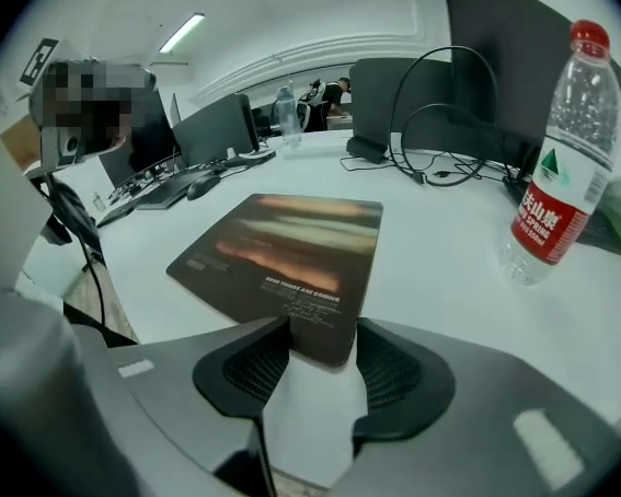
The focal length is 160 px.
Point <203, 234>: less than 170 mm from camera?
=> no
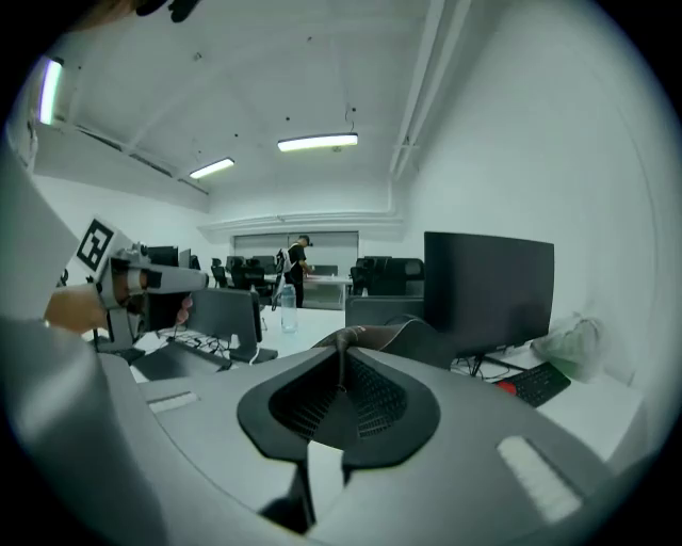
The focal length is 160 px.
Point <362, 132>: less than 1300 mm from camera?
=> no
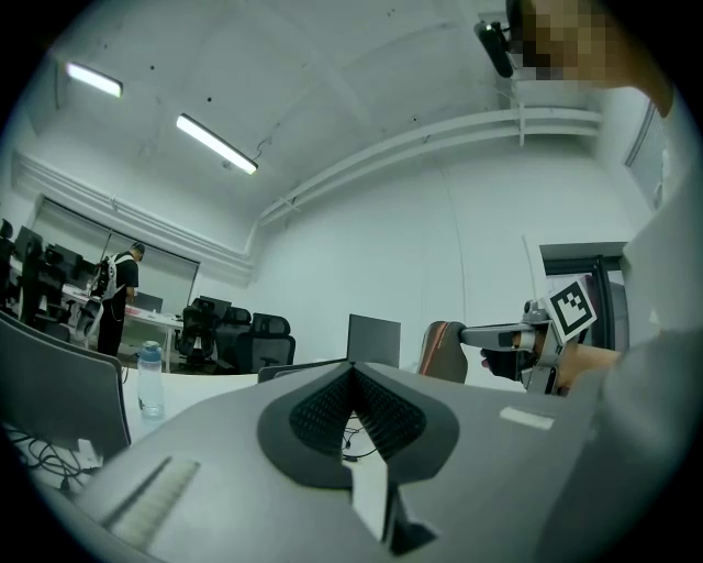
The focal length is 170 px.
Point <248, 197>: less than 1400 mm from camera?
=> no
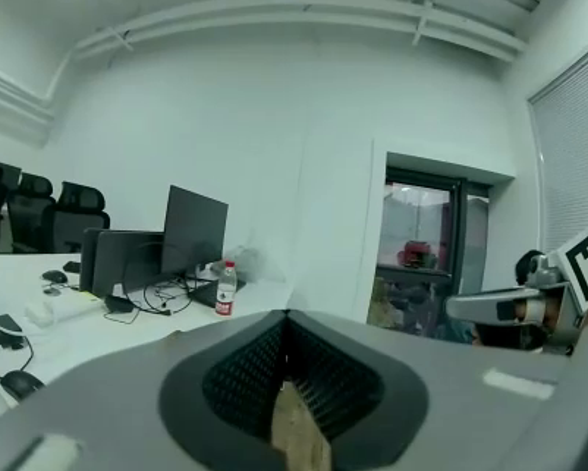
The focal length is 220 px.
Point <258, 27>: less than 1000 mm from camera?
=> no
